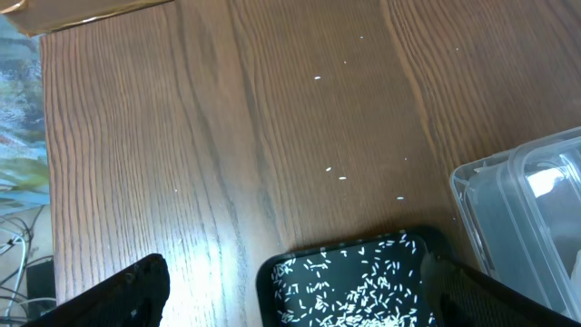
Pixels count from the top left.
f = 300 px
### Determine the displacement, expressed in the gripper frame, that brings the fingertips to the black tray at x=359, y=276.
7.1 cm to the right, 17.0 cm down, 15.5 cm forward

